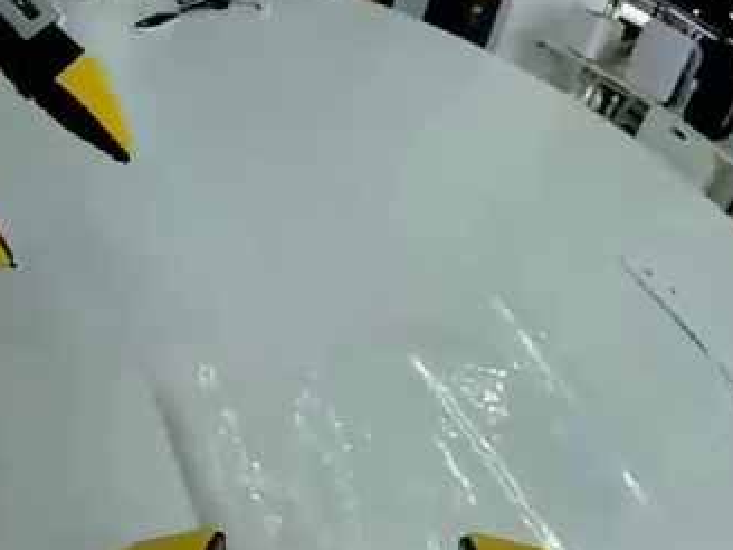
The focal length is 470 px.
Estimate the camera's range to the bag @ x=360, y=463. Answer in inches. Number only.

8.0

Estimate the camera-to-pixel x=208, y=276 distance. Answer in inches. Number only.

10.7

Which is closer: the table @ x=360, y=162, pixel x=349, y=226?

pixel x=349, y=226

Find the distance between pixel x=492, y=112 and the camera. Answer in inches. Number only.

27.2

